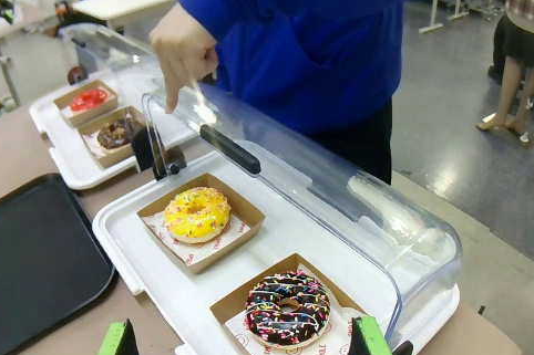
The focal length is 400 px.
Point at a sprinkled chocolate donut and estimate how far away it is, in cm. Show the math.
Position in the image: (296, 326)
Edge pixels: (246, 309), (329, 309)
Size in pixels = 329 - 246 = 83 px
Physical size ~ 9.1 cm
Distance = focal length * physical size / size in pixels = 400 * 9.1 / 83 = 43.9 cm
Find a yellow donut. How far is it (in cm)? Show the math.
Position in the image: (197, 212)
Edge pixels: (169, 229), (226, 201)
Size in pixels = sqrt((226 - 169)**2 + (229 - 201)**2) = 64 px
Physical size ~ 9.0 cm
Distance = focal length * physical size / size in pixels = 400 * 9.0 / 64 = 56.2 cm
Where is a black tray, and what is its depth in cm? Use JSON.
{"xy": [30, 262], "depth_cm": 54.1}
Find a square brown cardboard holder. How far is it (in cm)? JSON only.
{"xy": [244, 210], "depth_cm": 56.6}
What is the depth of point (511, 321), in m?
1.293
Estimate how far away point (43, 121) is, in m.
0.849
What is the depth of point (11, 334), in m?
0.448
